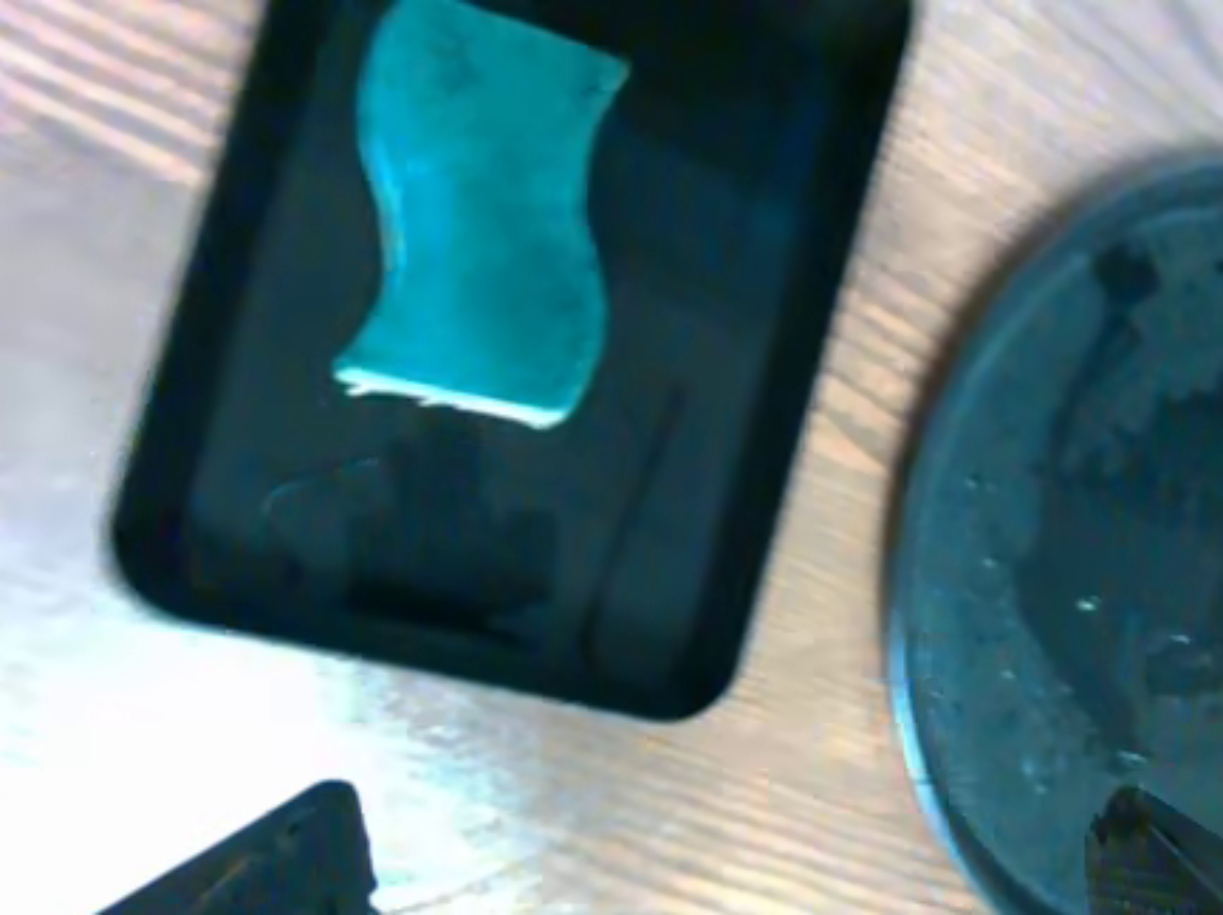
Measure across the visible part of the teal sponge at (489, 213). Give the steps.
Physical size ≈ 6.4 cm
Edges: (373, 203), (589, 223)
Apparent size = √((589 - 373)² + (223 - 203)²) = 217 px
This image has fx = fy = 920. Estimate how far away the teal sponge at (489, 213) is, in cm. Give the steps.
Depth = focal length × physical size / apparent size = 920 × 6.4 / 217 = 27.1 cm
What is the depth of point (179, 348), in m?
0.253
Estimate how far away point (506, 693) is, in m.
0.315
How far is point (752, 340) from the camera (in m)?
0.334
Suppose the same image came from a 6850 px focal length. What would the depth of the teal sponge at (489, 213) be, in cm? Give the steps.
Depth = focal length × physical size / apparent size = 6850 × 6.4 / 217 = 202.0 cm
